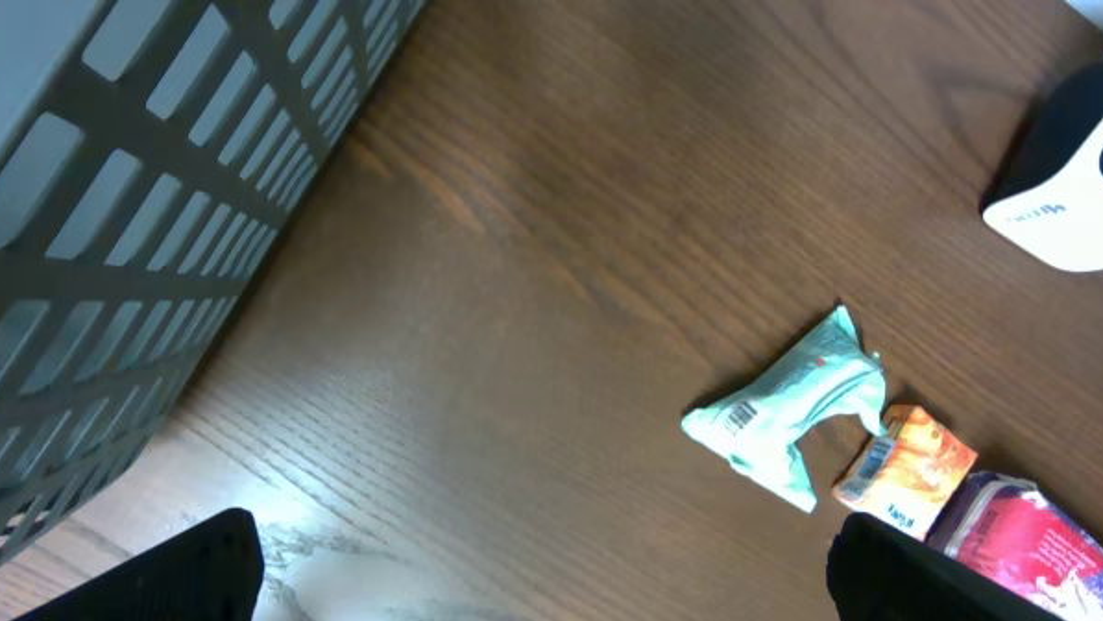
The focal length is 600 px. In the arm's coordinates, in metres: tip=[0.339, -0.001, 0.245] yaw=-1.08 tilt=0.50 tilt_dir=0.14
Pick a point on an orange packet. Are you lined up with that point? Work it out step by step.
Orange packet: pixel (896, 487)
Where the gripper would land: (456, 395)
Gap right in the image ≈ 0.261 m
Gap up in the image ≈ -0.052 m
Image right, in the arm's axes = (cos(yaw), sin(yaw)) = (cos(-1.08), sin(-1.08)) = (0.471, -0.882)
Image up, in the arm's axes = (-sin(yaw), cos(yaw)) = (0.882, 0.471)
Move = gap right × image right + gap up × image up = 0.261 × (0.471, -0.882) + (-0.052) × (0.882, 0.471) = (0.077, -0.255) m
Target = tip + move = (0.339, -0.001) + (0.077, -0.255) = (0.416, -0.256) m
Distance to move = √(0.077² + (-0.255)²) = 0.266 m
Lined up (within 0.02 m)? 0.266 ≥ 0.02, so no
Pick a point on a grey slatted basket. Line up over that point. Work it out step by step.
Grey slatted basket: pixel (117, 224)
Where the gripper would land: (456, 395)
Gap right in the image ≈ -0.093 m
Gap up in the image ≈ 0.060 m
Image right, in the arm's axes = (cos(yaw), sin(yaw)) = (cos(-1.08), sin(-1.08)) = (0.471, -0.882)
Image up, in the arm's axes = (-sin(yaw), cos(yaw)) = (0.882, 0.471)
Move = gap right × image right + gap up × image up = -0.093 × (0.471, -0.882) + 0.060 × (0.882, 0.471) = (0.009, 0.110) m
Target = tip + move = (0.339, -0.001) + (0.009, 0.110) = (0.348, 0.109) m
Distance to move = √(0.009² + 0.110²) = 0.110 m
Lined up before moving (within 0.02 m)? 0.110 ≥ 0.02, so no
